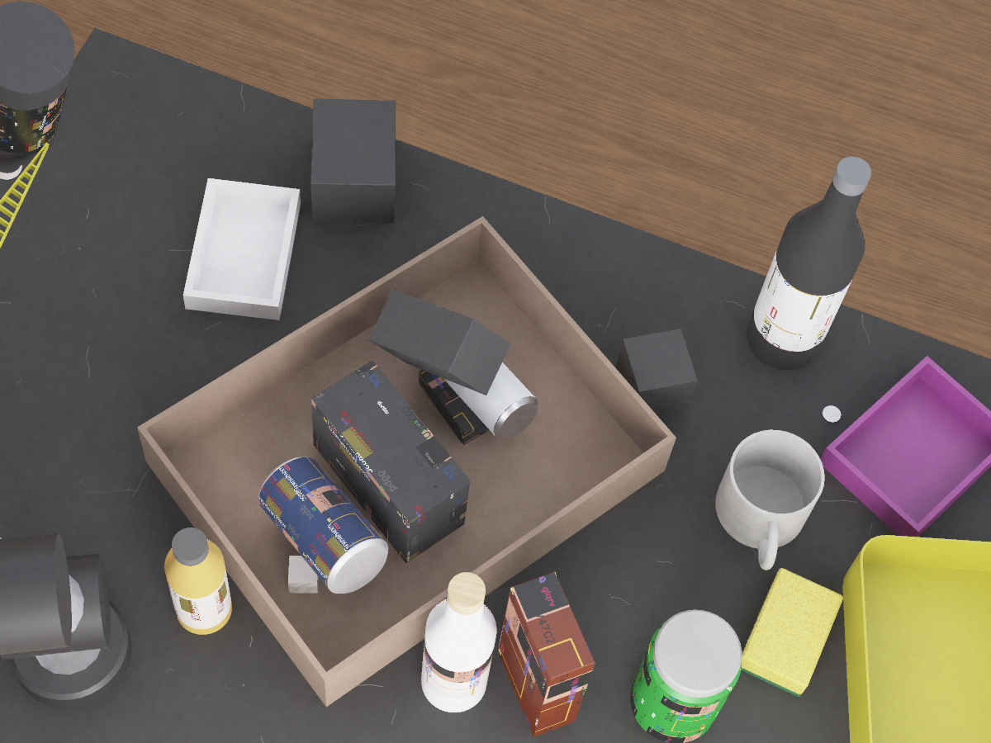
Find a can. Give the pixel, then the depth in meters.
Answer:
(323, 525), 1.611 meters

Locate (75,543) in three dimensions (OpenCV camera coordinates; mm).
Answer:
(-392, 161, 1686)

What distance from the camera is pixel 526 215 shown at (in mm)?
1887

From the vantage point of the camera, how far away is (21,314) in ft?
5.887

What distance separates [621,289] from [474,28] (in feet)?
4.427

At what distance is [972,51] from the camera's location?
3140 millimetres

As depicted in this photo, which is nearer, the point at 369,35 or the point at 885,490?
the point at 885,490

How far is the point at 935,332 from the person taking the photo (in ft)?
9.419

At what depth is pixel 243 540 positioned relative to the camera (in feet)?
5.561

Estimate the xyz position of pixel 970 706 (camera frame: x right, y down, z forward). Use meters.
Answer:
(0.438, 0.308, 1.665)

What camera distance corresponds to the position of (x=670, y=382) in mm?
1739

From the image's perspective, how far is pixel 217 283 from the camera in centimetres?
182.2

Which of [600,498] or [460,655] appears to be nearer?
[460,655]

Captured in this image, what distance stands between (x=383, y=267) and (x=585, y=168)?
3.871 ft

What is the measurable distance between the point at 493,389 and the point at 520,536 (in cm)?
14.2

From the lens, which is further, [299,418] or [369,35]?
[369,35]

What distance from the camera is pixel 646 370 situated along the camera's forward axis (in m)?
1.744

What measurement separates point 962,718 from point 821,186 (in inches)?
57.92

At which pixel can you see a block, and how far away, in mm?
(439,341), 1656 mm
